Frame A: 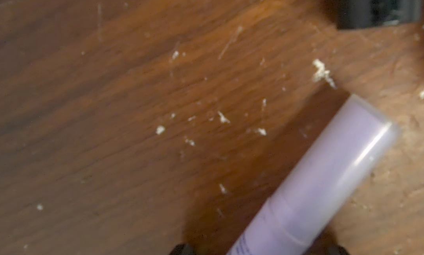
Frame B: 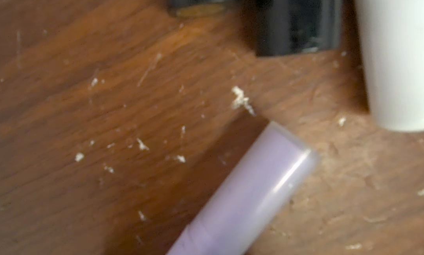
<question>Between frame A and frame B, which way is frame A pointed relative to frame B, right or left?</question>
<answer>left</answer>
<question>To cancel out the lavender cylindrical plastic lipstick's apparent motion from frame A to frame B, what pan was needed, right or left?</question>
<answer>left</answer>
